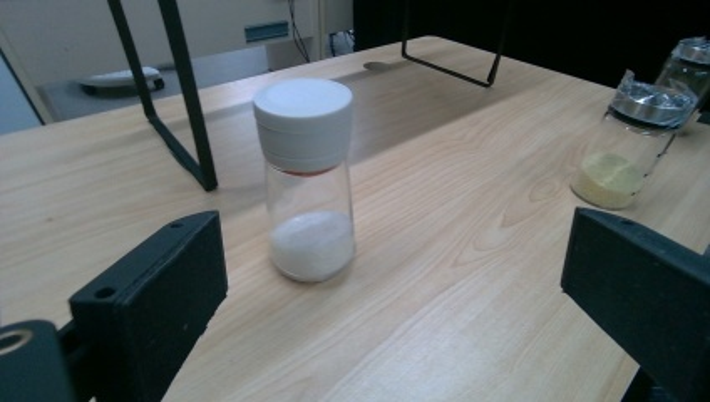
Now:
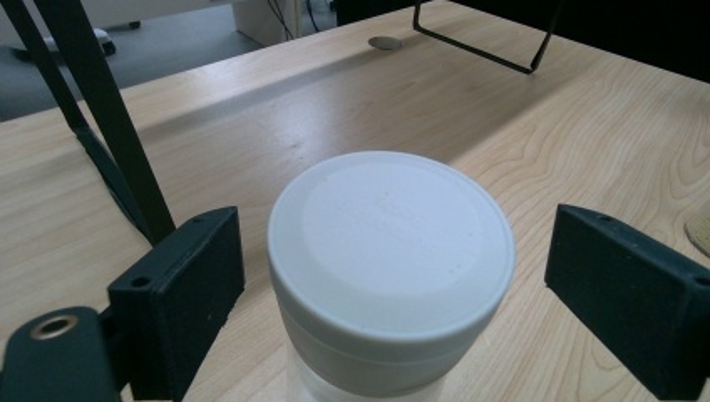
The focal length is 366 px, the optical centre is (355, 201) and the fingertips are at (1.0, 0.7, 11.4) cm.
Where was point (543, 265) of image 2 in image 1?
[456, 198]
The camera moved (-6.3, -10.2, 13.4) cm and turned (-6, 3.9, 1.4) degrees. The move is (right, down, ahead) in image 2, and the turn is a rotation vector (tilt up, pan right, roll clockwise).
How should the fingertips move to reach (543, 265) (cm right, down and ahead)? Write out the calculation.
In image 1: (456, 198)
Lens distortion: small
With the camera's turn undone = (456, 198) rotated by (6, -3.9, -1.4) degrees = (430, 158)
Shift in x = 430 - 543 = -113 px
Pixels from centre = 430 - 355 = 75 px
Depth = (focal length * move right - pixels from centre * move ahead) / shift = (366 * (-6.3) - 75 * 13.4) / (-113) = (-2305.8 - 1005) / (-113) = -3310.8 / (-113) = 29.3 cm
Right of the camera: about 15.2 cm
Down from the camera: about 5.1 cm
Offset = (right, down, depth) - fingertips = (15.2, 5.1, 29.3) - (1.0, 0.7, 11.4) = (14.2, 4.4, 17.9) cm
Between the fingers? no
